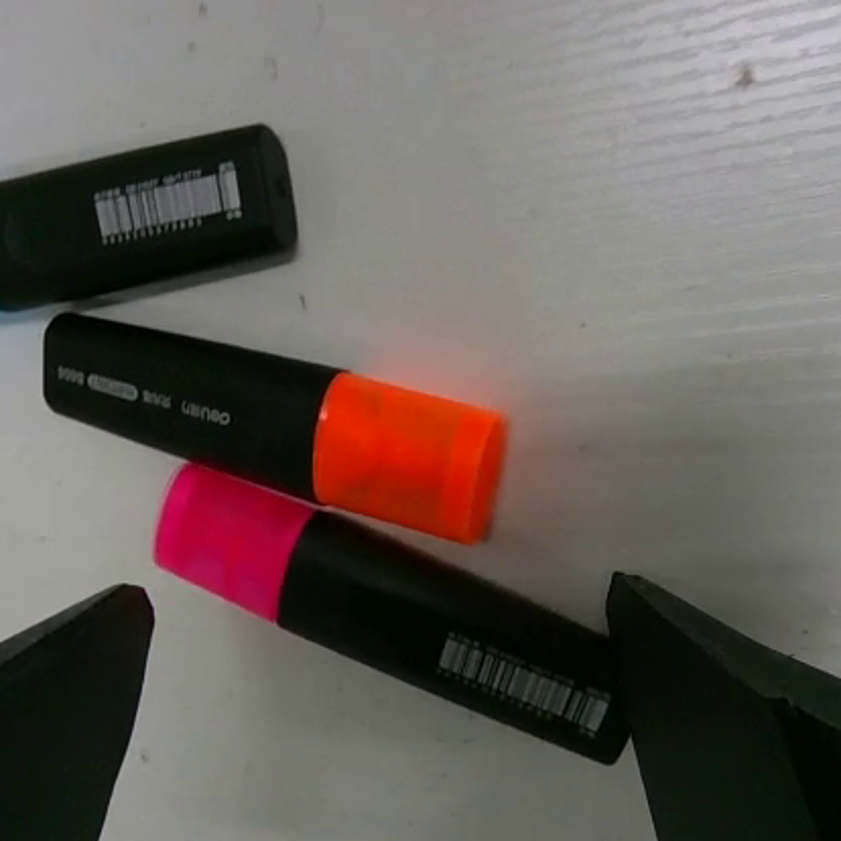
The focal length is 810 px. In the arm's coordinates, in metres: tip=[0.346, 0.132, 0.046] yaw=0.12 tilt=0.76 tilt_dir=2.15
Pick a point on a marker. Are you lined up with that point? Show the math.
Marker: at (336, 584)
Spot straight below the gripper: (399, 581)
Gap right in the picture ≈ -0.013 m
Gap up in the picture ≈ -0.001 m
Picture right, in the arm's axes = (cos(yaw), sin(yaw)) = (cos(0.12), sin(0.12)) = (0.993, 0.120)
Picture up, in the arm's axes = (-sin(yaw), cos(yaw)) = (-0.120, 0.993)
Move = gap right · picture right + gap up · picture up = -0.013 · (0.993, 0.120) + (-0.001) · (-0.120, 0.993) = (-0.013, -0.003) m
New position = tip + move = (0.346, 0.132) + (-0.013, -0.003) = (0.333, 0.129) m
Length of the move = √((-0.013)² + (-0.003)²) = 0.013 m
Lined up (within 0.02 m)? 0.013 < 0.02, so yes
